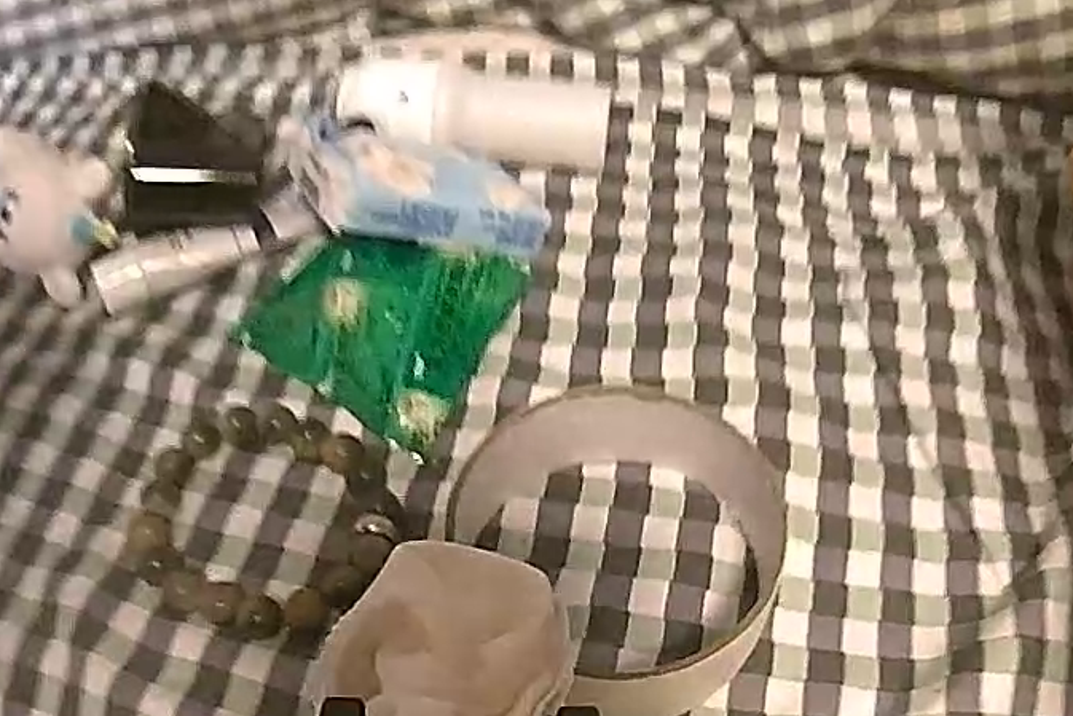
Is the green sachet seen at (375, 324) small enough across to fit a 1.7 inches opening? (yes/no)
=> No
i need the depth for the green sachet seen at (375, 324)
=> The depth of the green sachet seen at (375, 324) is 285 millimetres.
